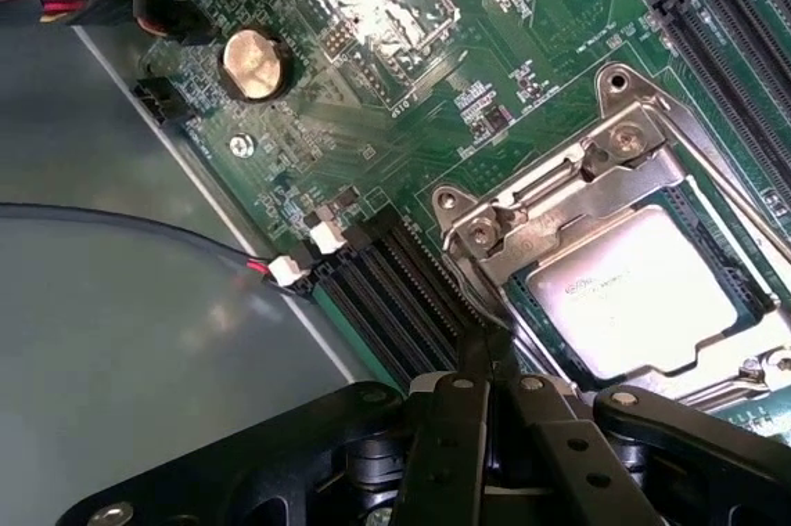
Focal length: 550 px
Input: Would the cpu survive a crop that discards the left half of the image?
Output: yes
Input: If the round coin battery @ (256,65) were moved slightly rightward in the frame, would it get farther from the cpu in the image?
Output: no
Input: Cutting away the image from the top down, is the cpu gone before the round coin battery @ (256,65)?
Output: no
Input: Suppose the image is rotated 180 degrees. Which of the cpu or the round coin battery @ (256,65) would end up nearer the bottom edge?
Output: the round coin battery
